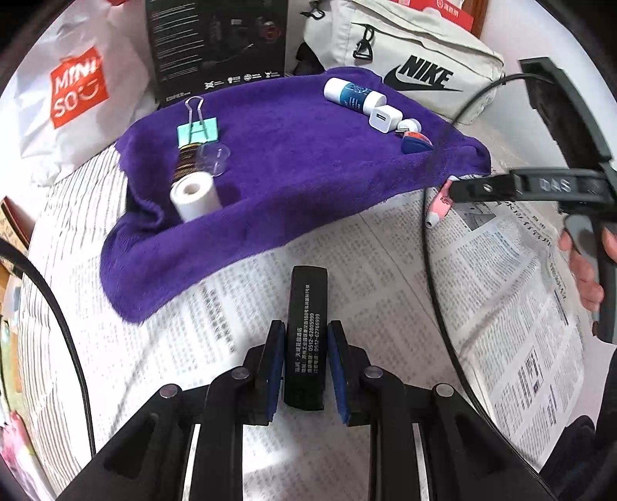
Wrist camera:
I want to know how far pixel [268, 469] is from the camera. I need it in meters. approximately 0.087 m
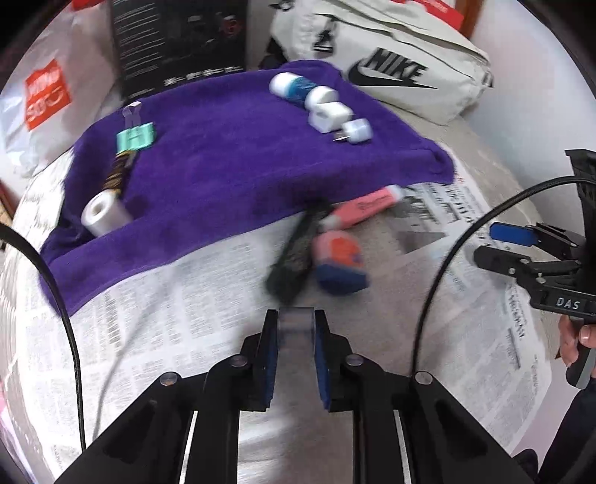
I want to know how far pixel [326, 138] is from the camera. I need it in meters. approximately 0.205 m
